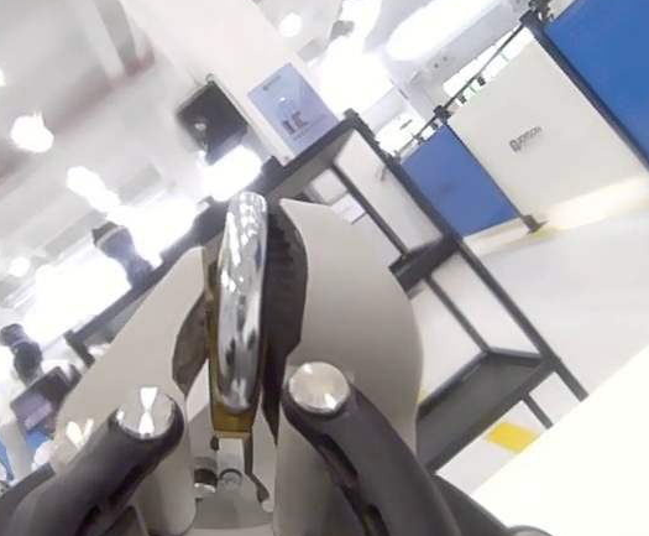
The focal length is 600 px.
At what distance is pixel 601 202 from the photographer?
11.796 feet

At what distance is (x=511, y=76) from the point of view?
135.95 inches

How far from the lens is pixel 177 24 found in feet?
8.088

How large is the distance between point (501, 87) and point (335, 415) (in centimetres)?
377.8

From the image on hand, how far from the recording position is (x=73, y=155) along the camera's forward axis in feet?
16.739

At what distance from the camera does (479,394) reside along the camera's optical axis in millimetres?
1438

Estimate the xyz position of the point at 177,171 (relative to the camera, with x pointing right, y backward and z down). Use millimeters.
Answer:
(-1433, -5584, -911)

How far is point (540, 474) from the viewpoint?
1.912 feet

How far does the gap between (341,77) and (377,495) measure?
237.27 inches

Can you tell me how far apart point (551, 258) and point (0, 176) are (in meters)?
4.404

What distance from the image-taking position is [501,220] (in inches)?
177.30

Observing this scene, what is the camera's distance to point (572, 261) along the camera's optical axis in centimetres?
339.3

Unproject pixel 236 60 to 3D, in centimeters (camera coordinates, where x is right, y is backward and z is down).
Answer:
(-37.5, -244.5, -86.1)

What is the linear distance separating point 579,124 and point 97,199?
4132 mm

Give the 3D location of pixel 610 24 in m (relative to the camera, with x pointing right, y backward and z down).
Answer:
(1.263, -2.758, -1.081)

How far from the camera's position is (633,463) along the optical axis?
502mm
